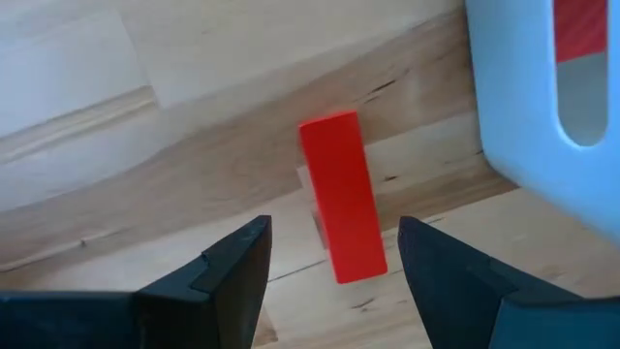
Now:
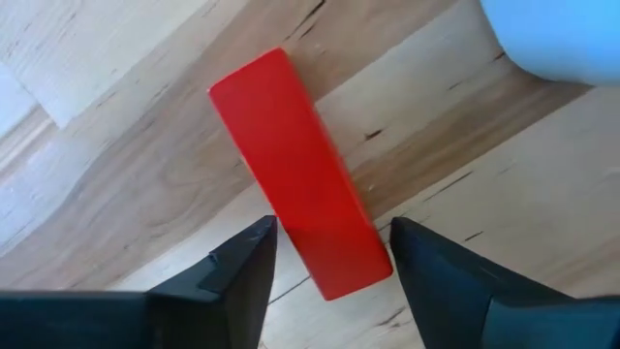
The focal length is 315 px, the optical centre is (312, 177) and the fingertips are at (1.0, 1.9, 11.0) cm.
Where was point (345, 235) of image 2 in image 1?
[361, 240]
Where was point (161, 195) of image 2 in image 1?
[226, 179]
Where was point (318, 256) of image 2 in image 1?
[340, 249]
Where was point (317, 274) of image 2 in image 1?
[336, 263]
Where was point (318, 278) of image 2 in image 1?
[336, 266]
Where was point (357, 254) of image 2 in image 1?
[364, 255]
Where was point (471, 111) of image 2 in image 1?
[453, 180]
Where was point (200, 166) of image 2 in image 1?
[264, 166]
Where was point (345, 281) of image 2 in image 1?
[353, 271]
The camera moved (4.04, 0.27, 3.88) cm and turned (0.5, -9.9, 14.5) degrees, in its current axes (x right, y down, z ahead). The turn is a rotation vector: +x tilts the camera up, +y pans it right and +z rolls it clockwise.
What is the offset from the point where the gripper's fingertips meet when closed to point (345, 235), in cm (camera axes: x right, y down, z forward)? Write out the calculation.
Match in image 1: (361, 240)
Lens distortion: small
Corrected for the turn = (361, 240) rotated by (-0.5, 9.9, -14.5) degrees = (434, 224)
Shift in x = 434 - 345 = 89 px
Pixels from centre = 434 - 312 = 122 px
Depth = (focal length * move right - pixels from centre * move ahead) / shift = (315 * 4.04 - 122 * 3.88) / 89 = (1272.6 - 473.36) / 89 = 799.24 / 89 = 9.0 cm
Right of the camera = (x - centre x) * depth / focal length = (345 - 312) * 9.0 / 315 = 0.9 cm
Down from the camera = (y - centre y) * depth / focal length = (235 - 177) * 9.0 / 315 = 1.7 cm
Offset = (right, down, depth) - fingertips = (0.9, 1.7, 9.0) - (1.0, 1.9, 11.0) = (-0.1, -0.2, -2.0) cm
Is that point where the fingertips would close? yes
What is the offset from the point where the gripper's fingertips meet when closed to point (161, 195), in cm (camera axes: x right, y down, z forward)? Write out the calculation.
Match in image 1: (226, 179)
Lens distortion: small
Corrected for the turn = (226, 179) rotated by (-0.5, 9.9, -14.5) degrees = (285, 196)
Shift in x = 285 - 161 = 124 px
Pixels from centre = 285 - 312 = -27 px
Depth = (focal length * move right - pixels from centre * move ahead) / shift = (315 * 4.04 - (-27) * 3.88) / 124 = (1272.6 - (-104.76)) / 124 = 1377.36 / 124 = 11.1 cm
Right of the camera = (x - centre x) * depth / focal length = (161 - 312) * 11.1 / 315 = -5.3 cm
Down from the camera = (y - centre y) * depth / focal length = (195 - 177) * 11.1 / 315 = 0.6 cm
Offset = (right, down, depth) - fingertips = (-5.3, 0.6, 11.1) - (1.0, 1.9, 11.0) = (-6.3, -1.3, 0.1) cm
Is that point where the fingertips would close? no
